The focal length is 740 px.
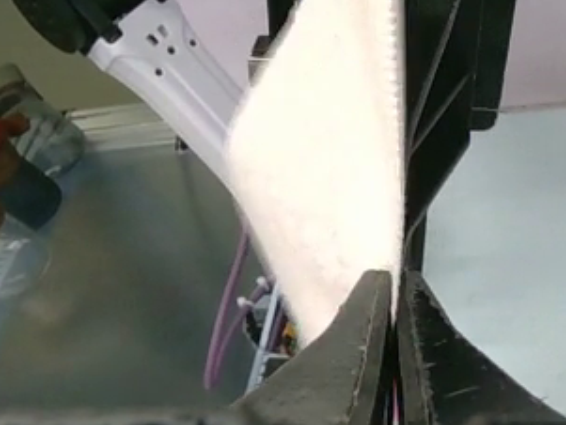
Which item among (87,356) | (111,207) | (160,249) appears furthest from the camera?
(111,207)

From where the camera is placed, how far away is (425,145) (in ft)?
0.668

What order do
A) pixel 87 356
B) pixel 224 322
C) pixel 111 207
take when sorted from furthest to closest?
1. pixel 111 207
2. pixel 87 356
3. pixel 224 322

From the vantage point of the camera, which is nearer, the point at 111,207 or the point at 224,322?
the point at 224,322

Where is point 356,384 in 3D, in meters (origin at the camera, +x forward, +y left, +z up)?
(0.087, -0.009, -0.020)

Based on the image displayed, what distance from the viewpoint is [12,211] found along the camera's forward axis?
0.895 meters

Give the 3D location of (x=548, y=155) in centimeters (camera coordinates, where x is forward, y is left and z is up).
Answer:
(73.2, -27.4, 5.9)

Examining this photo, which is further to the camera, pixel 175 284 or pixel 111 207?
pixel 111 207

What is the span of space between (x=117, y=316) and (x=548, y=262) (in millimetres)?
438

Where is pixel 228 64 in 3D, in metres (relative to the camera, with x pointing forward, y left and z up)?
(0.927, 0.065, 0.183)

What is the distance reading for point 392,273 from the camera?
13.7cm

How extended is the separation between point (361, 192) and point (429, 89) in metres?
0.039

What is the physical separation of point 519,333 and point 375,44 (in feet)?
1.686

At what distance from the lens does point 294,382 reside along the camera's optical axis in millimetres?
89

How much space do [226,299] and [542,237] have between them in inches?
12.05

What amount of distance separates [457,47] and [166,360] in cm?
59.1

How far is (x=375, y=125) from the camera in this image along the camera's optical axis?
15.5 centimetres

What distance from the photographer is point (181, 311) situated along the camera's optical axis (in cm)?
76.7

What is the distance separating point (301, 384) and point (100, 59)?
47.7 centimetres

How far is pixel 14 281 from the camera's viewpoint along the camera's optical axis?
0.885m

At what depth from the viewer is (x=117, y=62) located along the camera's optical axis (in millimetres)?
526

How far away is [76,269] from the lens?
86.5 cm

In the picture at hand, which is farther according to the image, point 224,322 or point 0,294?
point 0,294
